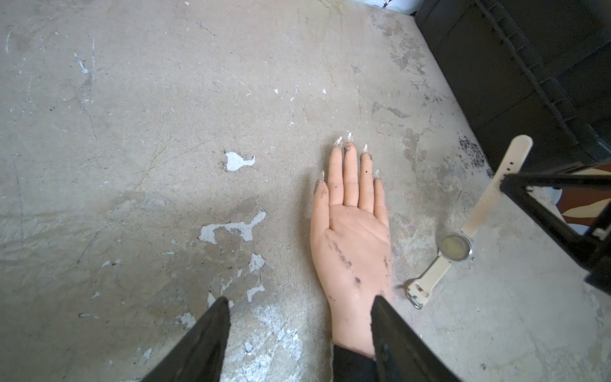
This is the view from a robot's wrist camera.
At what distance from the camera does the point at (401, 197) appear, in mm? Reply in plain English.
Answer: I'd say 280 mm.
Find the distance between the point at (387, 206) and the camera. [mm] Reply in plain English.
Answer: About 267 mm.
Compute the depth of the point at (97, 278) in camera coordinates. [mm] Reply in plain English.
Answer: Roughly 158 mm from the viewpoint.
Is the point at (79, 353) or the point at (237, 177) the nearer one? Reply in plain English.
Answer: The nearer one is the point at (79, 353).
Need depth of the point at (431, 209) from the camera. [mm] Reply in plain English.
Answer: I'd say 288 mm.
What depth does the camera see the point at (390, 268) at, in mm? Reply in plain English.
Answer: About 198 mm from the camera.
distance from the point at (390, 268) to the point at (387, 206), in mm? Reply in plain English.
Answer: About 87 mm apart.
